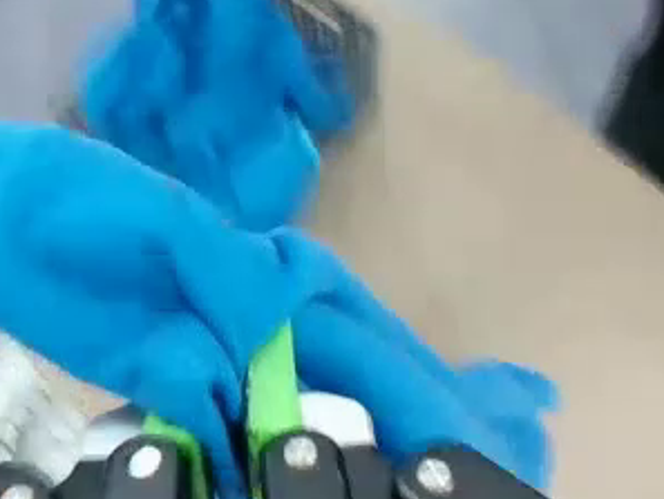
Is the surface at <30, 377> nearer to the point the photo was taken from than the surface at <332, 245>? nope
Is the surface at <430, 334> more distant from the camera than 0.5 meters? yep
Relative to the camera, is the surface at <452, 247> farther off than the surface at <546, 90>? nope
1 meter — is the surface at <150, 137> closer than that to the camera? yep
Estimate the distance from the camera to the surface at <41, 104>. approx. 1.936 meters
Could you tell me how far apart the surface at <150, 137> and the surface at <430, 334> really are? approx. 0.344 meters
